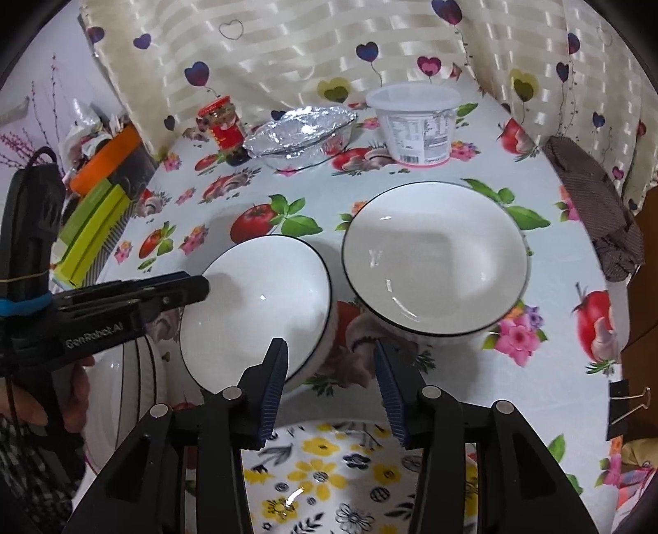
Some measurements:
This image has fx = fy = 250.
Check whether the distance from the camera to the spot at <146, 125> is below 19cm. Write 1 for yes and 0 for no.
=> 0
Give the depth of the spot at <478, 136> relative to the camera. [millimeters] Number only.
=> 277
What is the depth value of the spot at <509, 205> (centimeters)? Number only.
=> 20.9
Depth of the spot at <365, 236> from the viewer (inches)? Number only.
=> 6.7
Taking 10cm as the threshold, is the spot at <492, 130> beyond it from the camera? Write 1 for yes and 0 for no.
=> 1
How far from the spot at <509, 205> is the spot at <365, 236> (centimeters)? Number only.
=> 17.7
